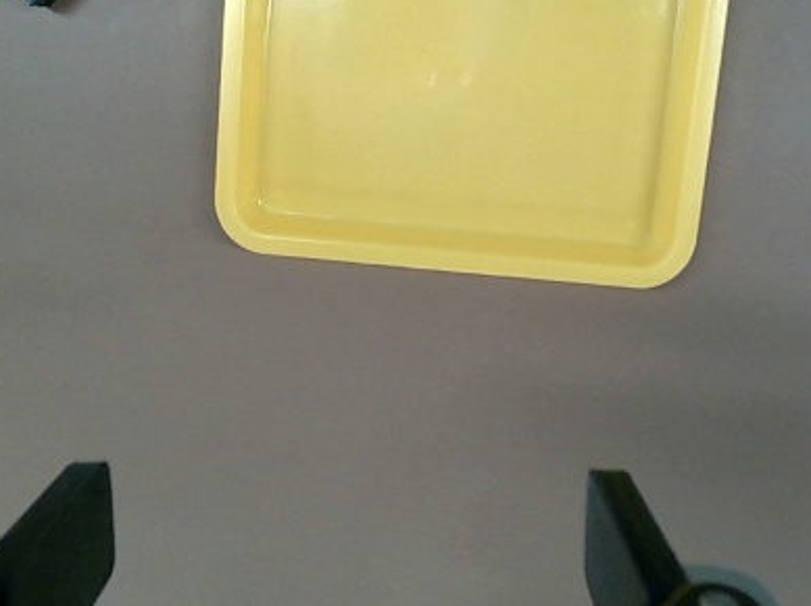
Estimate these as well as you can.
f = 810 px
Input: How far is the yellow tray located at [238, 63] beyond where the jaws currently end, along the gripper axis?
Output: About 40.5 cm.
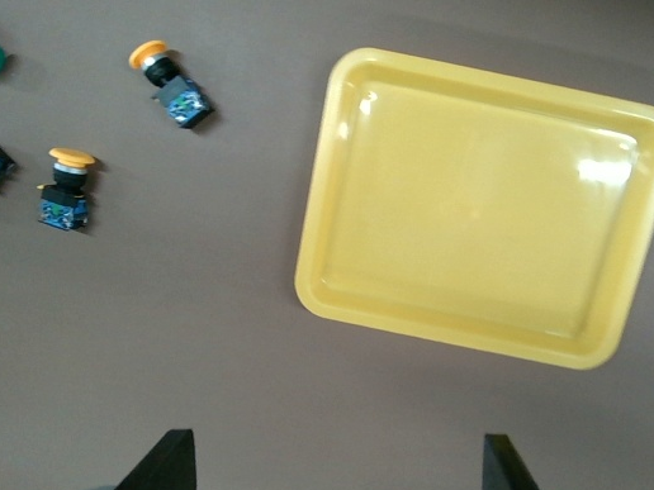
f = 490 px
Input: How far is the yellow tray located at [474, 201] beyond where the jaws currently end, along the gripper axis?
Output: About 34.8 cm.
